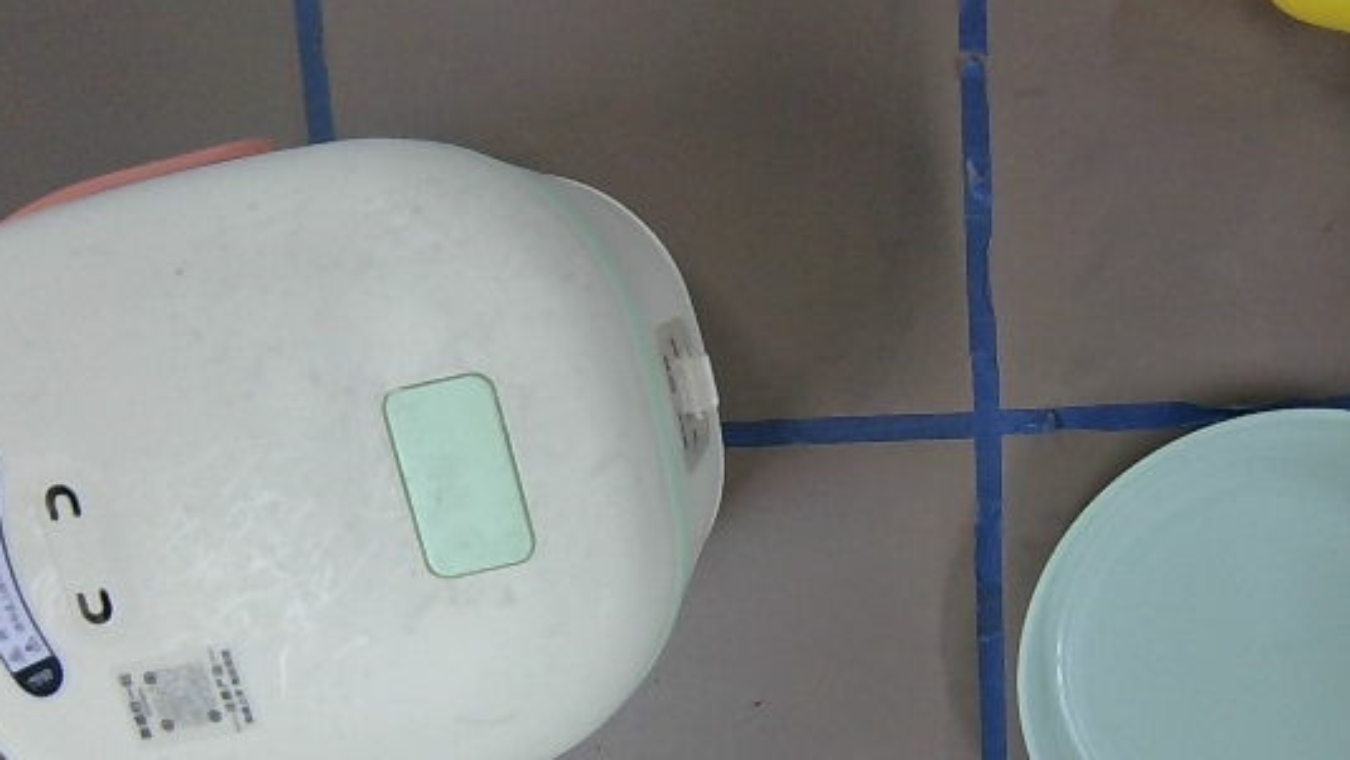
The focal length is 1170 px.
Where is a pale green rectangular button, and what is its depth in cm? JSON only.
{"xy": [447, 430], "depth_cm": 26.3}
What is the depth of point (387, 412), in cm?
26.3
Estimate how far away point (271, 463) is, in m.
0.27
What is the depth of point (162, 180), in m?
0.27
